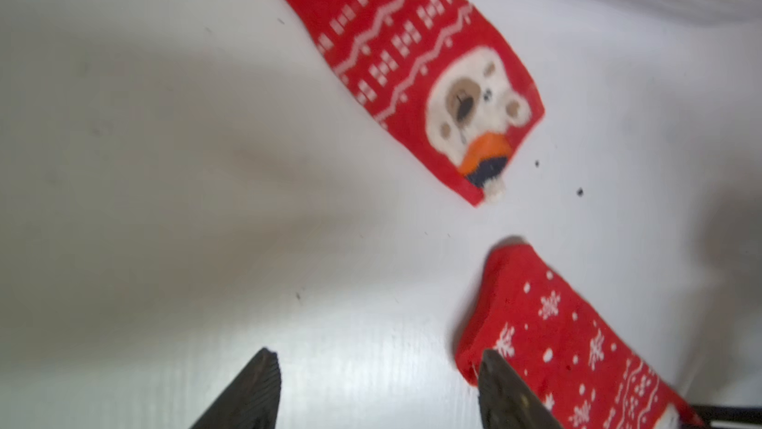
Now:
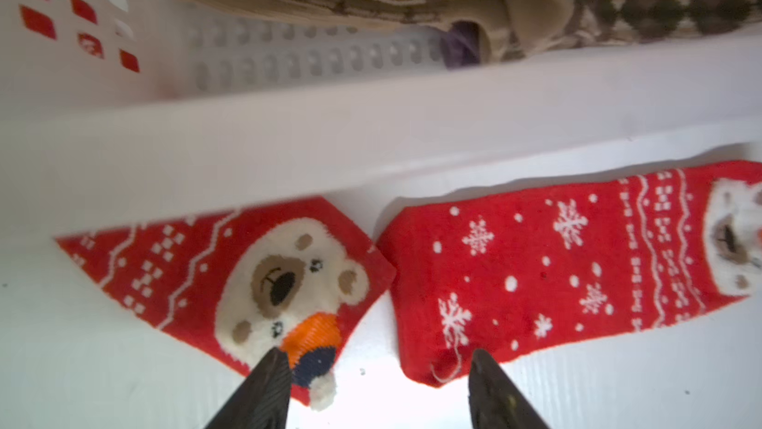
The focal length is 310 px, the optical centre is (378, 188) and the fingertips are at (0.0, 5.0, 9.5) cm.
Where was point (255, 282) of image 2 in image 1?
[449, 96]
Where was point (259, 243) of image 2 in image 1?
[463, 60]
